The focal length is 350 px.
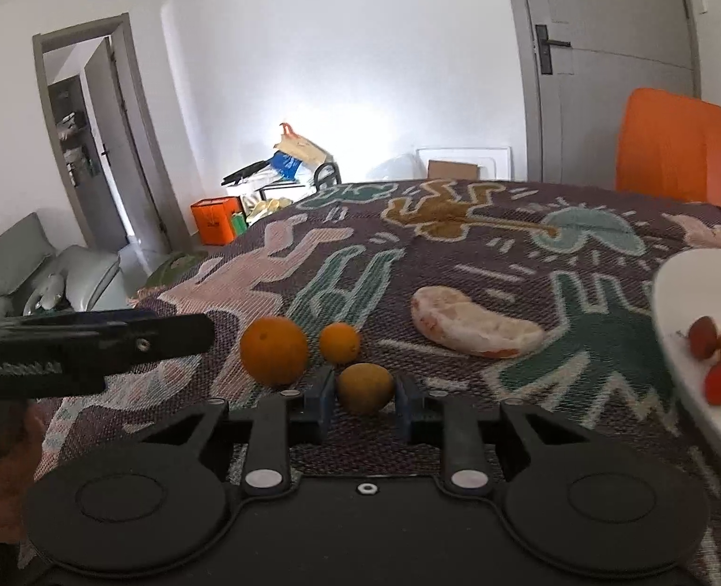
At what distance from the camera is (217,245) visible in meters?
2.434

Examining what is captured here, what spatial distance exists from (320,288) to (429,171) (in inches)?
58.54

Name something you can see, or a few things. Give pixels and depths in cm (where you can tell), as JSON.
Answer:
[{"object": "large orange", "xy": [273, 350], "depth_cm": 18.4}, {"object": "white bowl", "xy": [673, 312]}, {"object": "smaller orange", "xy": [338, 341], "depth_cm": 19.8}, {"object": "dull yellow-orange fruit", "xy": [365, 387], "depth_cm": 12.4}]

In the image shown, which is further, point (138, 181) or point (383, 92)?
point (138, 181)

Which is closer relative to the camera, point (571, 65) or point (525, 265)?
point (525, 265)

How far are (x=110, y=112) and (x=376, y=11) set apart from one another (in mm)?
2211

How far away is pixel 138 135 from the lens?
203.1cm

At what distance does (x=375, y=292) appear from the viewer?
0.256 m

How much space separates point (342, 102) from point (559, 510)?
6.236 feet

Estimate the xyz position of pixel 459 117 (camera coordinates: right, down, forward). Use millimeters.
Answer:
(453, -810, 1428)

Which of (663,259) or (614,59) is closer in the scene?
(663,259)

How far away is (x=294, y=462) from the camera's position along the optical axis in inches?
6.04

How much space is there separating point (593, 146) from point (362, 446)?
1.619m

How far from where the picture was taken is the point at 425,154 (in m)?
1.598

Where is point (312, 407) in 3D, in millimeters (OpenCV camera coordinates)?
(-14, 33, 97)

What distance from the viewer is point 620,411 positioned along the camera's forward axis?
0.430 feet

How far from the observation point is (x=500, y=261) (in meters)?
0.265

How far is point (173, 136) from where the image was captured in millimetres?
2141
